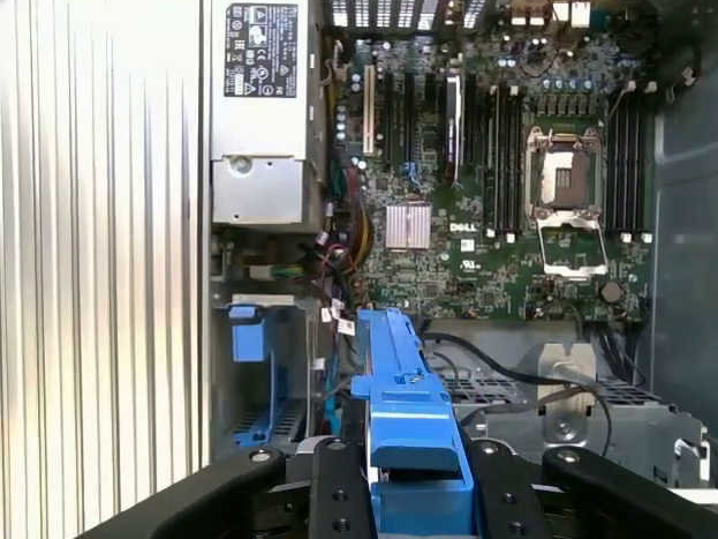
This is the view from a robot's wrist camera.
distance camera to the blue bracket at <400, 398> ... 4.7 inches
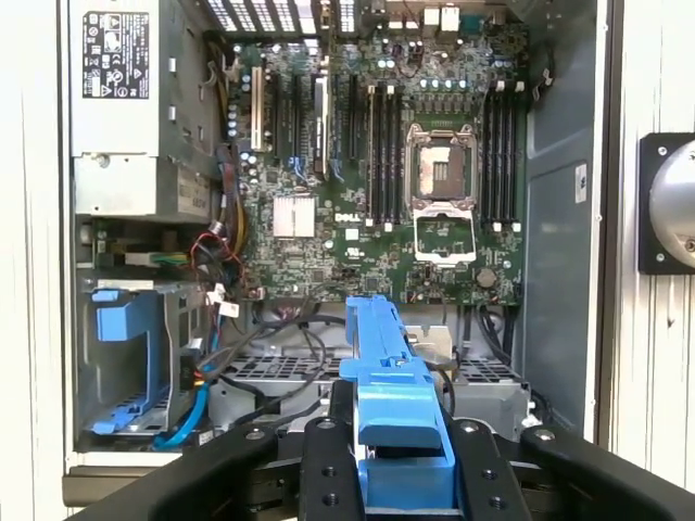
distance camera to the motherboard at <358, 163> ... 18.5 inches
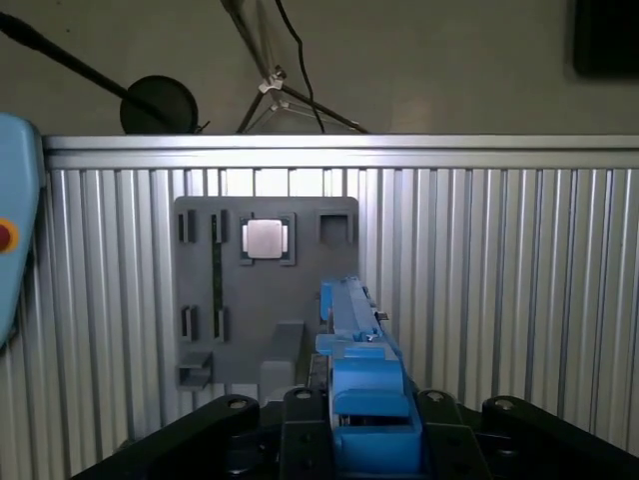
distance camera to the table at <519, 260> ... 17.7 inches
